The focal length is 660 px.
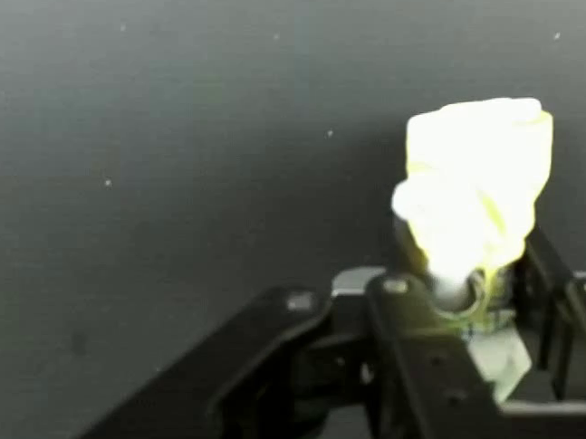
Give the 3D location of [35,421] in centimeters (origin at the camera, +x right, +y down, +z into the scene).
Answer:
(-8.1, 6.4, 22.1)

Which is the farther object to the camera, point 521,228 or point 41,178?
point 41,178

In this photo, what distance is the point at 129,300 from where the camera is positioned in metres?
0.20

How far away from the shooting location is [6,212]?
19.9cm

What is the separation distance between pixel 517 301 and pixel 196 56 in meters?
0.10

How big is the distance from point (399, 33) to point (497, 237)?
0.06m

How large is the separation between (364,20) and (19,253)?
0.396 feet

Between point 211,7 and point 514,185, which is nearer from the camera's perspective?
point 514,185

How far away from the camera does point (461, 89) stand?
17.7cm

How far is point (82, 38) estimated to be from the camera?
18.1cm

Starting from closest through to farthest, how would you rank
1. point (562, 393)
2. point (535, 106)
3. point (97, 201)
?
point (562, 393) → point (535, 106) → point (97, 201)

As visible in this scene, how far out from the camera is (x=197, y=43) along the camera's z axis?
0.586 feet

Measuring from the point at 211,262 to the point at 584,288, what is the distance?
109 mm

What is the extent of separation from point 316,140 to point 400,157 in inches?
0.95

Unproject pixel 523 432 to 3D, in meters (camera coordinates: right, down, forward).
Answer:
(0.032, 0.029, 0.090)

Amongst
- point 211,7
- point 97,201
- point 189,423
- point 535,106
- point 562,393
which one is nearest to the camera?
point 189,423

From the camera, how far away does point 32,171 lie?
19.4cm

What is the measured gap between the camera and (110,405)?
0.22 metres

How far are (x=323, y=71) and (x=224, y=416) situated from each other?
0.11 meters

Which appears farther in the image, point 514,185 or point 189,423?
point 514,185

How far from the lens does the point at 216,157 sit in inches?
7.43

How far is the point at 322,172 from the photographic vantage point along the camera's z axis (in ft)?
0.62

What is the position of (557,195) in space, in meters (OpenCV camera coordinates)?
(0.075, -0.007, 0.185)
